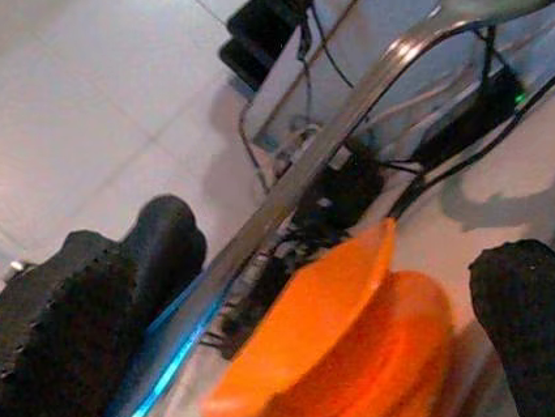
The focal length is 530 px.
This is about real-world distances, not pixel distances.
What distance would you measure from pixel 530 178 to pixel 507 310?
33.7 centimetres

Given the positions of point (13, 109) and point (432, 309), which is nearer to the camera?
point (432, 309)

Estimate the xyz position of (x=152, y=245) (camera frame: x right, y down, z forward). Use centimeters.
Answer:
(-3.3, 1.0, 13.6)

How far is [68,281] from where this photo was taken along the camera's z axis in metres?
0.076

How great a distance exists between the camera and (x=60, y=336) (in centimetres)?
7.1

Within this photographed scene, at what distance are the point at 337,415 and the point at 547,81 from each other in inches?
14.41

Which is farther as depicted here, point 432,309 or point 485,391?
point 432,309

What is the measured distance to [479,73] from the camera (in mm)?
549

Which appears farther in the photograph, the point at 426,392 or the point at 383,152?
the point at 383,152

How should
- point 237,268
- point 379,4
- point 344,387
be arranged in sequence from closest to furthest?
point 237,268 → point 344,387 → point 379,4

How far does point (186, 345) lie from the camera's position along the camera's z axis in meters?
0.125

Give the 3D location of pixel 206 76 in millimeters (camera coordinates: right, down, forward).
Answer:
(-131, -246, 972)

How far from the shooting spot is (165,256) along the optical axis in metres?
0.138

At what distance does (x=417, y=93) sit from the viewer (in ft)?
2.080

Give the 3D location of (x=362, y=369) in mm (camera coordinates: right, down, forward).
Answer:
(53, 101, 325)

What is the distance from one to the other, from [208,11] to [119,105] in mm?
263

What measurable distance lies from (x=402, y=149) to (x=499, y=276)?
642 millimetres

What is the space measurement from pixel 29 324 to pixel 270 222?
67mm

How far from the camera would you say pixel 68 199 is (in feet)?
2.794

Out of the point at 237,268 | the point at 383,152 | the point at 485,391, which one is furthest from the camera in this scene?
the point at 383,152

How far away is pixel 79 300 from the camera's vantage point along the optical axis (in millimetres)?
76

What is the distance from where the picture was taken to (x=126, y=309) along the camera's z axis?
0.301 feet

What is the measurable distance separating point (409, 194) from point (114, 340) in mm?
521
